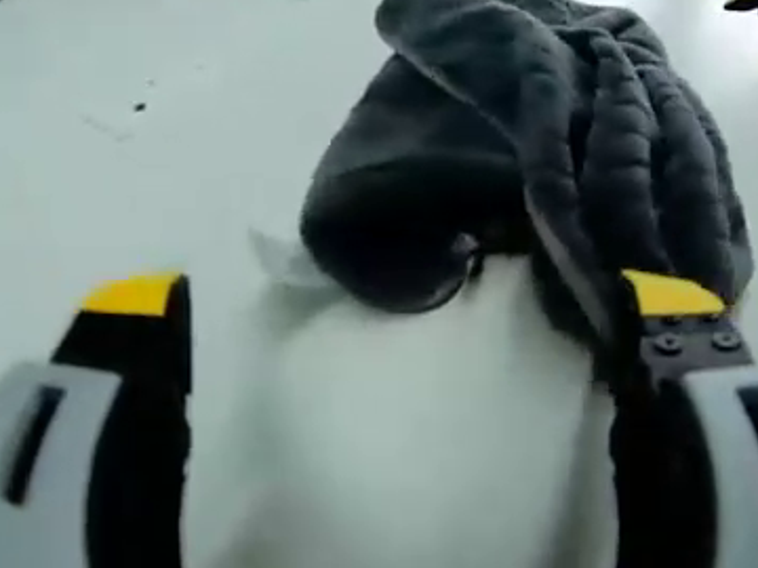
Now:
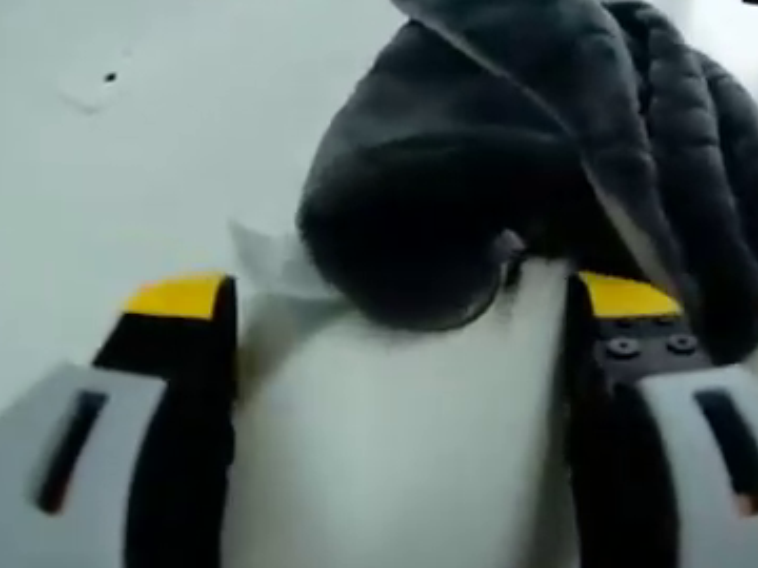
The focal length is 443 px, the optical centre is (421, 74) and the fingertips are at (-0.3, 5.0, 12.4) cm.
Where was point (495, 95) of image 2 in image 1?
[466, 120]
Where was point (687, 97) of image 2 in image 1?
[622, 124]
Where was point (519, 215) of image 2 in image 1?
[480, 220]
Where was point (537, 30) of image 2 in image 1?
[494, 67]
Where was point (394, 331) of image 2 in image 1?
[377, 312]
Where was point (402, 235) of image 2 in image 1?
[378, 236]
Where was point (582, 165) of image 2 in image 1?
[523, 185]
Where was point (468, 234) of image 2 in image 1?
[435, 236]
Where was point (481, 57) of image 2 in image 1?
[452, 88]
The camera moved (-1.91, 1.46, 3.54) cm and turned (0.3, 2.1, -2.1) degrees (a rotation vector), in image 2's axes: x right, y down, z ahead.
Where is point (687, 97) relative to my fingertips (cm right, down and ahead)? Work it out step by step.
In image 1: (622, 124)
Lens distortion: too large to triangulate
Estimated depth ~ 14.3 cm
Right of the camera ~ 9.9 cm
Down from the camera ~ 0.9 cm
From the fingertips = (right, down, depth) - fingertips = (9.9, 0.9, 14.3) - (-0.3, 5.0, 12.4) = (10.2, -4.1, 1.9) cm
Would closing now pinch that exact spot? no
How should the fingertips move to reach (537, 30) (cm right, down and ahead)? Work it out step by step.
In image 1: (494, 67)
Lens distortion: small
With the camera's turn undone = (494, 67) rotated by (-0.3, -2.1, 2.1) degrees = (478, 72)
Parallax in x = 478 - 537 = -59 px
Pixels from centre = 478 - 421 = 57 px
Depth = (focal length * move right - pixels from centre * move ahead) / parallax = (443 * (-1.91) - 57 * 3.54) / (-59) = (-846.13 - 201.78) / (-59) = -1047.91 / (-59) = 17.8 cm
Right of the camera = (x - centre x) * depth / focal length = (537 - 421) * 17.8 / 443 = 4.7 cm
Down from the camera = (y - centre y) * depth / focal length = (30 - 74) * 17.8 / 443 = -1.8 cm
From the fingertips = (right, down, depth) - fingertips = (4.7, -1.8, 17.8) - (-0.3, 5.0, 12.4) = (5.0, -6.8, 5.4) cm
Would closing now pinch that exact spot? no
